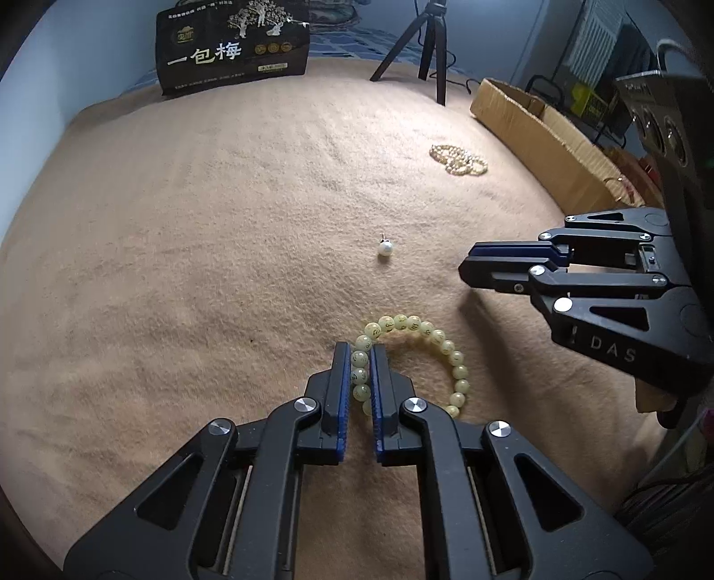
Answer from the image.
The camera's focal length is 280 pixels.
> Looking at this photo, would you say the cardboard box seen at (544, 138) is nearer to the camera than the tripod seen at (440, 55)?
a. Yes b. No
a
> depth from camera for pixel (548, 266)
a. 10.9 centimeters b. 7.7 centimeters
a
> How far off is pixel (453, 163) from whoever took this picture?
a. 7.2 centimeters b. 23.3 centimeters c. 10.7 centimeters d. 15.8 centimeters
b
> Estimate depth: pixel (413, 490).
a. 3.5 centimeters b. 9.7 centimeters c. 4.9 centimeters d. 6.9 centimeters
b
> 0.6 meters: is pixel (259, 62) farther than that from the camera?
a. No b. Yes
a
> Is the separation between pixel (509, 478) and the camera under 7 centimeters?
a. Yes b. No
a
